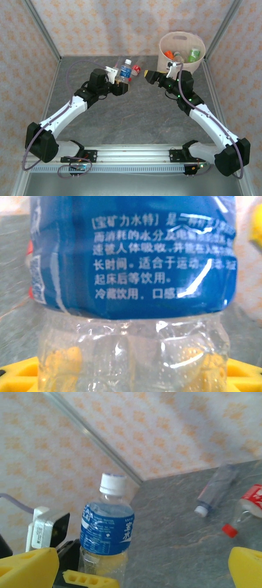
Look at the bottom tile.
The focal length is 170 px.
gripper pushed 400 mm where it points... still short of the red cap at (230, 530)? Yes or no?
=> No.
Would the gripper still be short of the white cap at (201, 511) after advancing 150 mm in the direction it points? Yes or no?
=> Yes.
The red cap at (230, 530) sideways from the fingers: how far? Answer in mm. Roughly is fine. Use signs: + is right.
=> 191
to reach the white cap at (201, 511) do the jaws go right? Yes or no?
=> Yes.
